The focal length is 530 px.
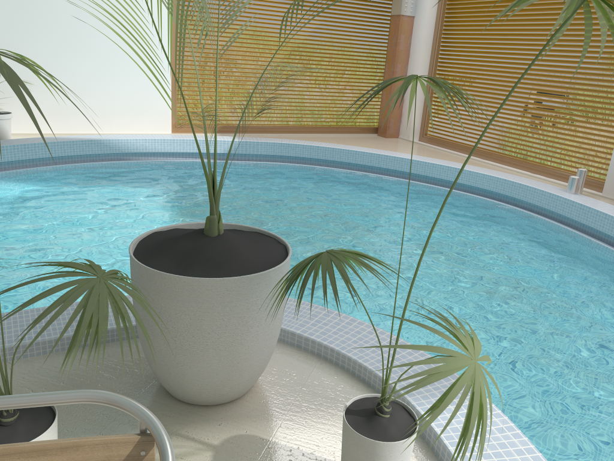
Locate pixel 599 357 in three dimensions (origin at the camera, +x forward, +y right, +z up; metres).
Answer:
(3.38, 1.86, -0.81)

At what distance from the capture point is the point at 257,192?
261 inches

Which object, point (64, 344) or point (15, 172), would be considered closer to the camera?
point (64, 344)

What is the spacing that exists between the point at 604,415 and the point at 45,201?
17.5 feet

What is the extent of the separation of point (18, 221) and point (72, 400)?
4.47 meters

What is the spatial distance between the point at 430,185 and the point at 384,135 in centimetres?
275

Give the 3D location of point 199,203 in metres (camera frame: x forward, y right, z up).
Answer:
(5.97, -1.20, 0.30)

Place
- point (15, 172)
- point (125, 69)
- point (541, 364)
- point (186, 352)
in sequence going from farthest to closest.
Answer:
point (125, 69) > point (15, 172) > point (541, 364) > point (186, 352)

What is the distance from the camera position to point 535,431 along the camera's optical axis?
264 centimetres

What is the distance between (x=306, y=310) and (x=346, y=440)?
4.15ft

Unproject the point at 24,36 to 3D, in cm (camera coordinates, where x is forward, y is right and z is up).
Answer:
(734, -389, 268)

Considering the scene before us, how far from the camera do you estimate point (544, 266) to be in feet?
16.0

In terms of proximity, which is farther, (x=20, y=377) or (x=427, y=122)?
(x=427, y=122)

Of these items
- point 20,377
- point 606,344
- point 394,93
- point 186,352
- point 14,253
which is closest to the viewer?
point 394,93

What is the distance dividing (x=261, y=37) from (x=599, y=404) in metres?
14.4

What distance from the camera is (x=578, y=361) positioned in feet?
10.9

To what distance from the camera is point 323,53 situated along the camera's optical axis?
32.4 feet

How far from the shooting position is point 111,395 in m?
1.11

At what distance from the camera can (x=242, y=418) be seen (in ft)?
7.15

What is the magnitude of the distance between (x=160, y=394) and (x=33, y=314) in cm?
89

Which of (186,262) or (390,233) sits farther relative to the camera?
(390,233)

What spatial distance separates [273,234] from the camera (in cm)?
242

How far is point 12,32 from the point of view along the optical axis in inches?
286
